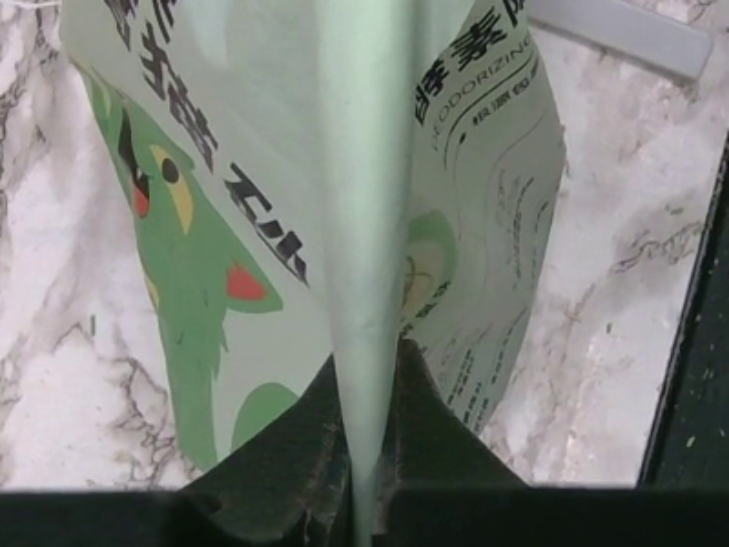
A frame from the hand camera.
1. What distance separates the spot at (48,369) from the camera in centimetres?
~35.1 centimetres.
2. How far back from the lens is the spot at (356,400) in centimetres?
~10.6 centimetres.
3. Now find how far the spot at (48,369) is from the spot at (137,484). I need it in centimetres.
~6.3 centimetres.
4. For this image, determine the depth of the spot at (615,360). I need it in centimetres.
~33.2 centimetres.
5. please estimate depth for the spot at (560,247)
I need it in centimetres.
~33.2 centimetres.
